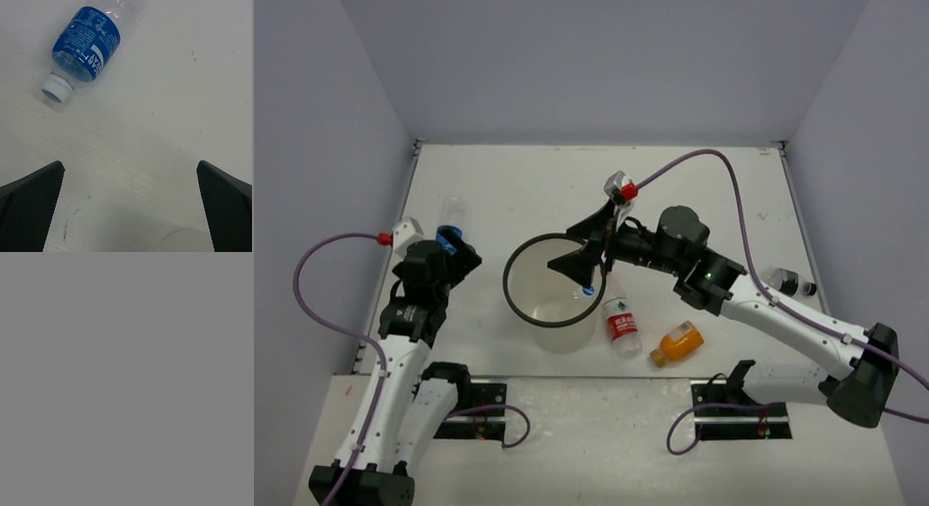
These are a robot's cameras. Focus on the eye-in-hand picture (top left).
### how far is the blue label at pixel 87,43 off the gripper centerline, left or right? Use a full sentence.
To line the gripper up with the blue label at pixel 87,43, it needs to move 50mm left.

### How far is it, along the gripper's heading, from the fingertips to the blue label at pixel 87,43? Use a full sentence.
Depth-wise, along the approach, the blue label at pixel 87,43 lies in front of the fingers by 169mm.

